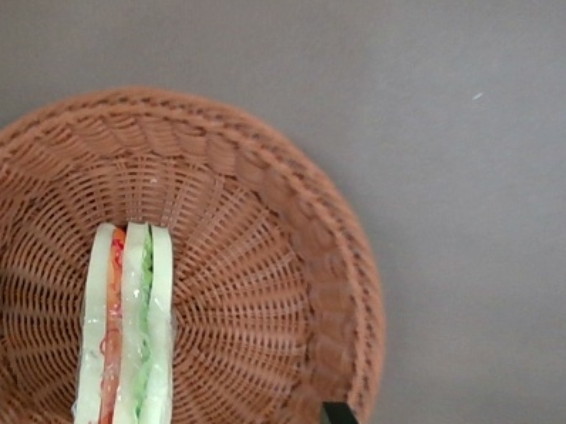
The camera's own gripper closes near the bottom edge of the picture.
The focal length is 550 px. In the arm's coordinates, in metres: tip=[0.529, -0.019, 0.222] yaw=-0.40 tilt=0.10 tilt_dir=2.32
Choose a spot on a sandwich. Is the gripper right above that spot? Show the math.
Sandwich: pixel (123, 362)
Spot straight below the gripper: (211, 277)
Offset right in the picture: about -0.044 m
Offset up in the picture: about -0.034 m
Picture right, in the arm's axes = (cos(yaw), sin(yaw)) = (cos(-0.40), sin(-0.40)) = (0.921, -0.389)
Picture up, in the arm's axes = (-sin(yaw), cos(yaw)) = (0.389, 0.921)
Move = offset right * picture right + offset up * picture up = -0.044 * (0.921, -0.389) + (-0.034) * (0.389, 0.921) = (-0.054, -0.014) m
New position = tip + move = (0.529, -0.019) + (-0.054, -0.014) = (0.475, -0.033) m
Distance to move = sqrt((-0.054)^2 + (-0.014)^2) = 0.056 m
Lined up (within 0.02 m)? 0.056 >= 0.02, so no
